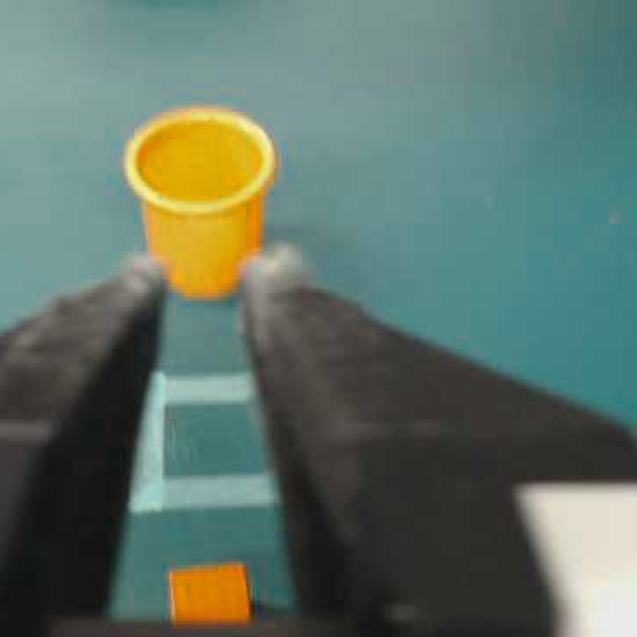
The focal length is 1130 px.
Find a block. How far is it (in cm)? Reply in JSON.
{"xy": [210, 595], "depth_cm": 35.6}
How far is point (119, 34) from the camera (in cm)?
60.4
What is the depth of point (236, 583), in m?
0.359
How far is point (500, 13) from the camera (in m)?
0.608
